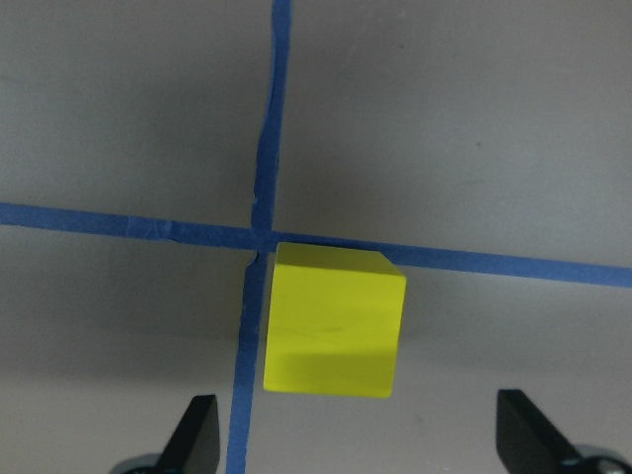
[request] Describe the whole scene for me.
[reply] A yellow block sits on a grey surface, just beside the point where two lines of blue tape cross. Dark gripper fingers show at the bottom left and bottom right of the view, on either side of the block. Nothing is being held.
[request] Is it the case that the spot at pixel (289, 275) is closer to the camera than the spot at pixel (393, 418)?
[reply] yes
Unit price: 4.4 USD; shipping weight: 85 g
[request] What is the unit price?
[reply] 4.4 USD
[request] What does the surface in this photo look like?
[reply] It is a plain, smooth grey surface marked with crossing strips of blue tape.
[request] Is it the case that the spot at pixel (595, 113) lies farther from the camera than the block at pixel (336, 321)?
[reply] yes
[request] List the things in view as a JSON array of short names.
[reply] ["yellow block", "blue tape", "grey surface", "black gripper fingers"]
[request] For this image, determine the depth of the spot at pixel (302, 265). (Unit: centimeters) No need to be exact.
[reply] 17 cm
